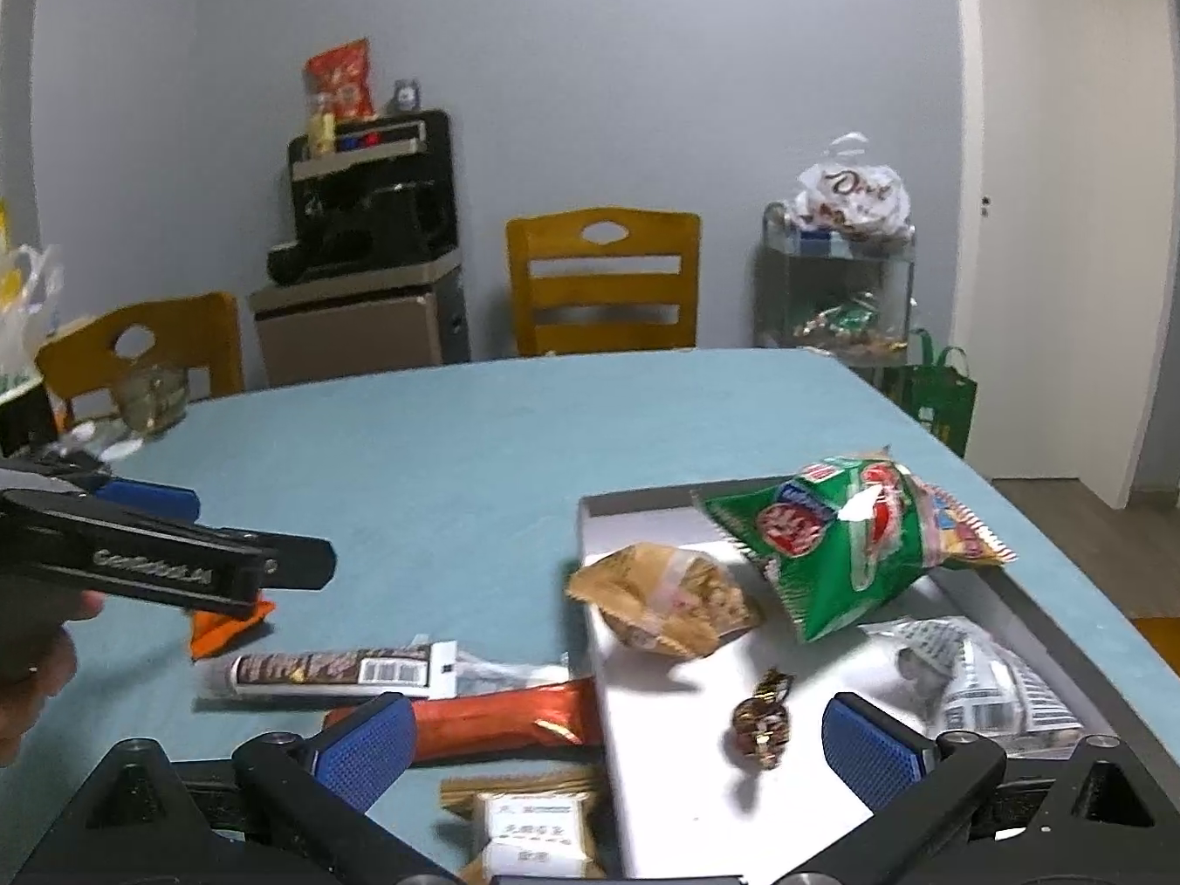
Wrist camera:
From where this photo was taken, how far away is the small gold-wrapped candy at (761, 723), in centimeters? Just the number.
23
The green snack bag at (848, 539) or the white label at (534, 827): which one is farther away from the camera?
green snack bag
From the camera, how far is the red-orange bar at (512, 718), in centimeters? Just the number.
24
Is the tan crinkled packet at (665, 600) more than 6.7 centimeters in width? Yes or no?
no
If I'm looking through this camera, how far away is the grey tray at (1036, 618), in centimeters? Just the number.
24
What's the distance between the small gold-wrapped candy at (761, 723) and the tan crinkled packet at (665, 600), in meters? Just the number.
0.06
